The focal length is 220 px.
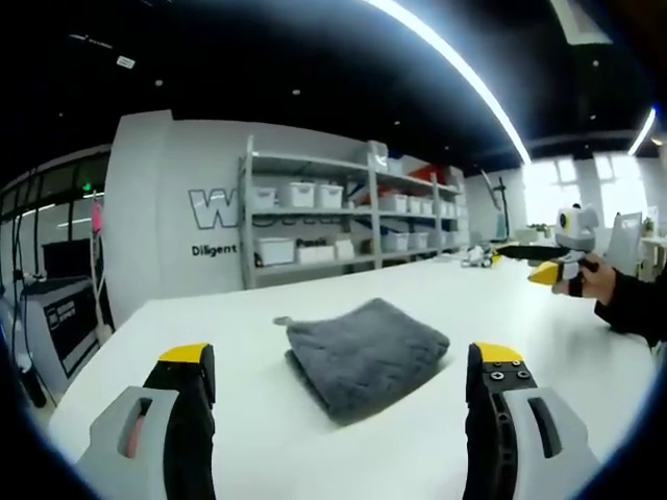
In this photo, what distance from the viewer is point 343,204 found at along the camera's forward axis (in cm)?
315.0

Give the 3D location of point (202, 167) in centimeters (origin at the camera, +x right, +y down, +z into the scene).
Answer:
(-166.5, -101.6, 223.8)

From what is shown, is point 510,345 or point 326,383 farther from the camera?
point 510,345

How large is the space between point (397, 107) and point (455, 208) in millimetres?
2452

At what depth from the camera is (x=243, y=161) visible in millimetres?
2470

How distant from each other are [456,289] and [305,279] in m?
2.46

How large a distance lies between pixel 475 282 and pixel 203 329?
0.87 metres

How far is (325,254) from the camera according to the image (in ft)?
8.87

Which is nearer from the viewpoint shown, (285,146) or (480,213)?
(285,146)

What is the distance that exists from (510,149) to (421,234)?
3.34m

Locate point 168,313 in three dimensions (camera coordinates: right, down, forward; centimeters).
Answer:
(-52.7, 19.8, 52.1)

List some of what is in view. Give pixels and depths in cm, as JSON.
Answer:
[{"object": "white table", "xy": [208, 323], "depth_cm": 47.2}, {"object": "grey folded towel", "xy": [364, 354], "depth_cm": 23.8}]

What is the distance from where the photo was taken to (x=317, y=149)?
3.16 m

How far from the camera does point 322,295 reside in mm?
751

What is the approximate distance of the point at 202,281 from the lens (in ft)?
7.37

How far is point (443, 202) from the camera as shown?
3.80m

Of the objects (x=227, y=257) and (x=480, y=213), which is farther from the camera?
(x=480, y=213)

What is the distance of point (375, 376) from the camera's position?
0.668ft
